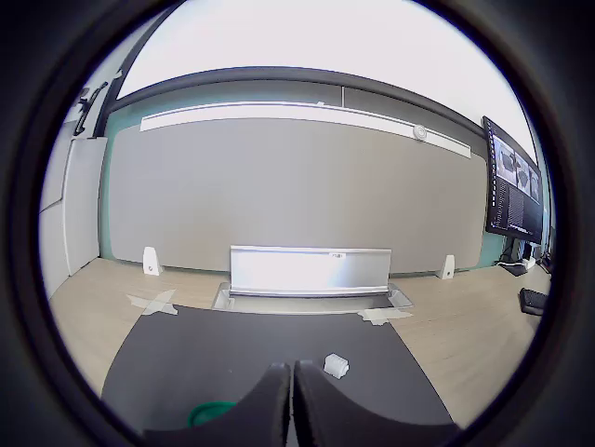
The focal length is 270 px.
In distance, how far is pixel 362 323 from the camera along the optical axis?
0.369 meters

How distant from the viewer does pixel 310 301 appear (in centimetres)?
46.9

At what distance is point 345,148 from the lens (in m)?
0.457

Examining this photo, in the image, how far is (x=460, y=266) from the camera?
0.544m

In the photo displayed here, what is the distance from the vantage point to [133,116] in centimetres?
44.5

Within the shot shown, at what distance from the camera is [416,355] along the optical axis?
0.898 ft

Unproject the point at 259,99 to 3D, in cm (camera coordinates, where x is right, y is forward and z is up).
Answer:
(-8.3, 47.2, 27.1)

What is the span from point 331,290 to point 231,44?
0.598 metres

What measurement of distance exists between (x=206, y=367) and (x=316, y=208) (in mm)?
339

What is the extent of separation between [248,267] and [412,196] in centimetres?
35.1

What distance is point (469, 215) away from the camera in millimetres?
512

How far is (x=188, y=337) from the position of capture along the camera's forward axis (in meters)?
0.292

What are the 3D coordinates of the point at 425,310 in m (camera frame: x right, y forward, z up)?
(0.223, 0.396, -0.142)

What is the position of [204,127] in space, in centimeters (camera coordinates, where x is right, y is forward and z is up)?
(-17.8, 42.5, 19.4)

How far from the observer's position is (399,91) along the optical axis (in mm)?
459

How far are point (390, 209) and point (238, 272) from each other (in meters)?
0.316

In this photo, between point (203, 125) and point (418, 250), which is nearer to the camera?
point (203, 125)

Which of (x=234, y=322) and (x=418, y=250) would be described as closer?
(x=234, y=322)

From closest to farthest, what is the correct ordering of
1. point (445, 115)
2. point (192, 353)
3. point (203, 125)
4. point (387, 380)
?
point (387, 380), point (192, 353), point (203, 125), point (445, 115)

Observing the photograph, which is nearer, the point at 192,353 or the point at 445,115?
the point at 192,353

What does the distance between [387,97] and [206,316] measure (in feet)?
1.830

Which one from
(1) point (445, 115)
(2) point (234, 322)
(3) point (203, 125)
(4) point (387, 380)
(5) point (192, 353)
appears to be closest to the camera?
(4) point (387, 380)

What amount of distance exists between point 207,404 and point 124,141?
0.539 meters
